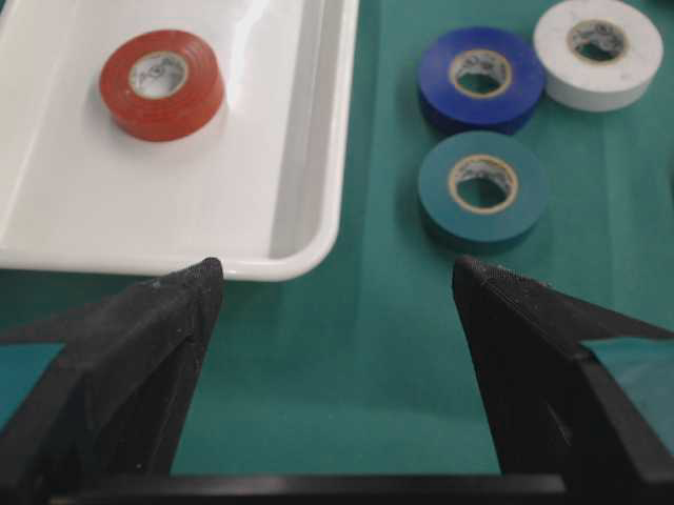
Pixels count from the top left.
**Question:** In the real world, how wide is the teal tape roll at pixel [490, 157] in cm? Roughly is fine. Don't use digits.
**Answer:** seven centimetres

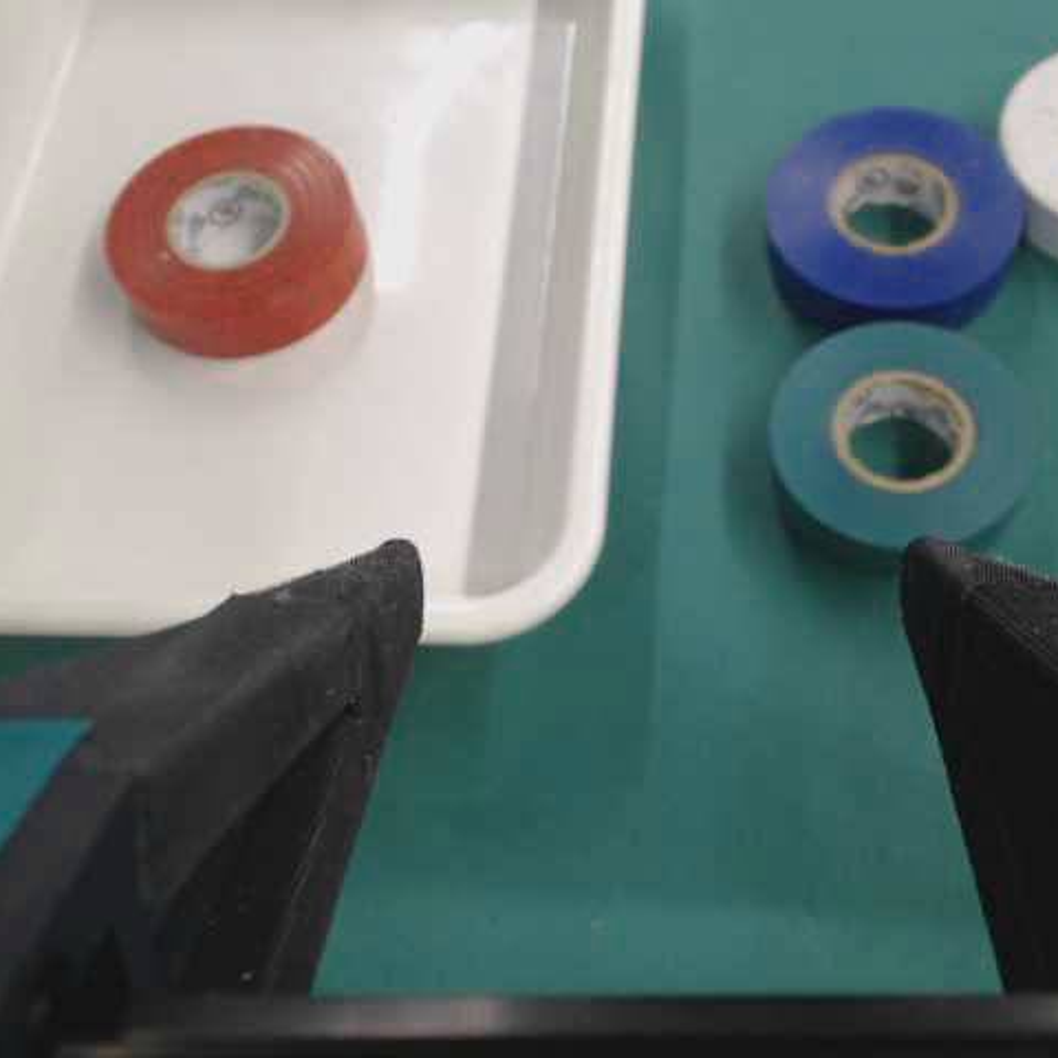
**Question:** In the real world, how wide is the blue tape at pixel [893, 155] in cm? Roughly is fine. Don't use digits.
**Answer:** seven centimetres

